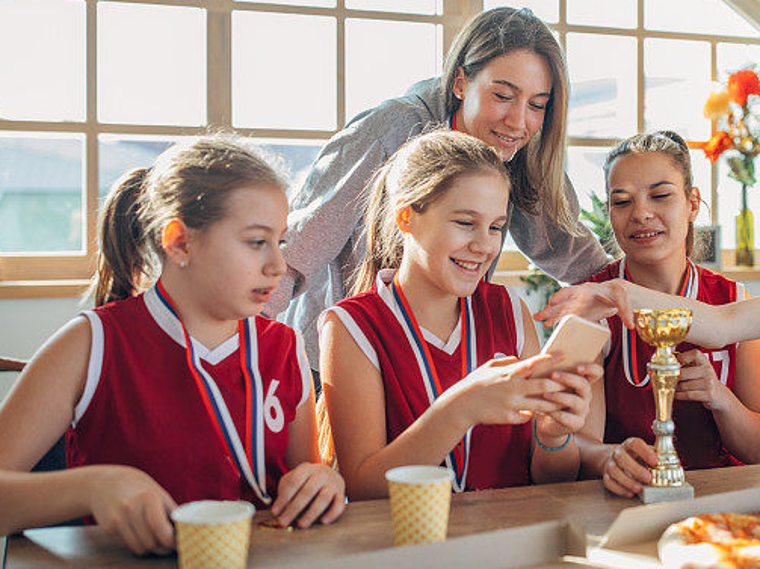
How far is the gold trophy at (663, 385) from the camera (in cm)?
139.3
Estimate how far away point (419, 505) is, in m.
1.129
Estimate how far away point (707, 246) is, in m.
4.316
